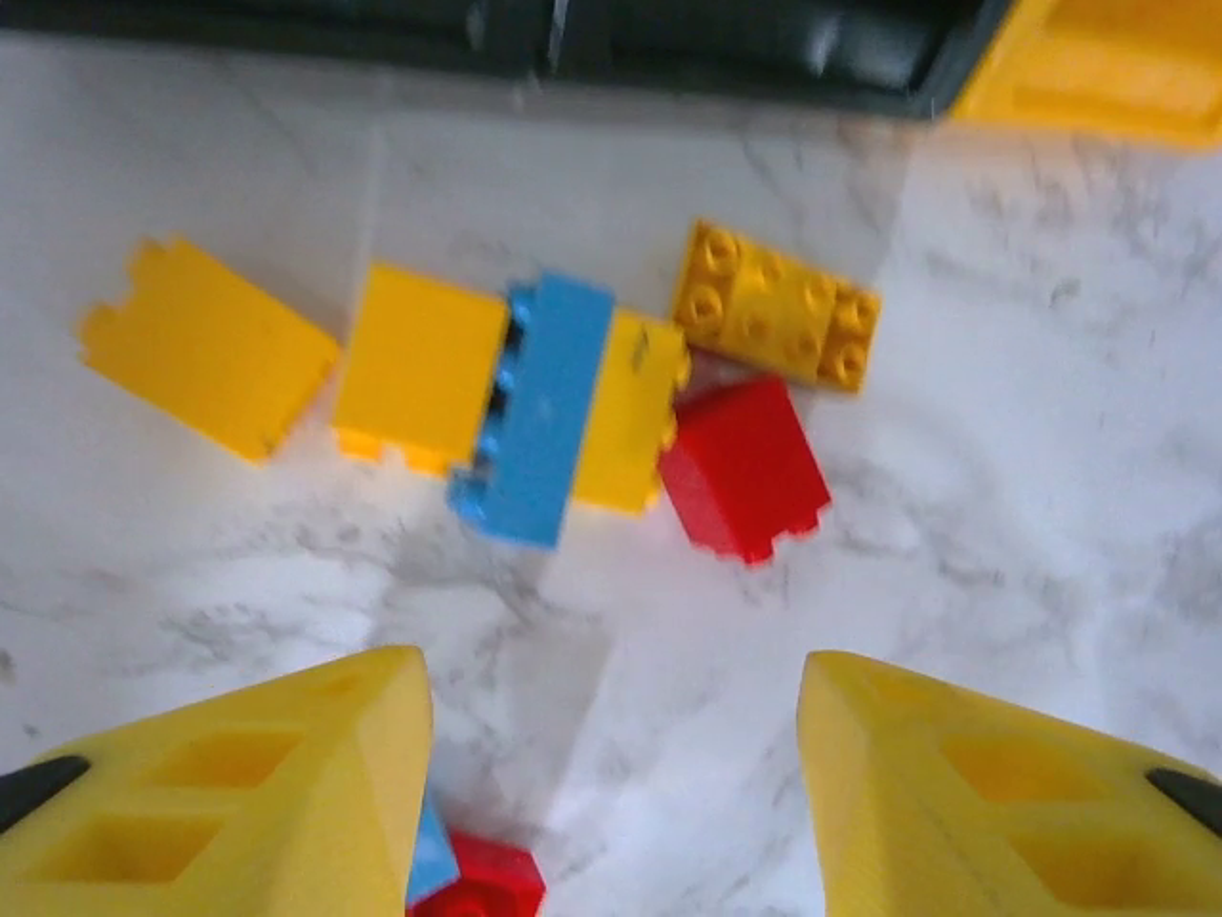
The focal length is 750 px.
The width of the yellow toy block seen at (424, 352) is 1.2 inches.
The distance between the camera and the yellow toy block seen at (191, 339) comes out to 5.9 inches.
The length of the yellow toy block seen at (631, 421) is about 1.8 inches.
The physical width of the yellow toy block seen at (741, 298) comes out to 1.2 inches.
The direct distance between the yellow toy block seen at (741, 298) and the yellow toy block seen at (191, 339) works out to 5.3 inches.
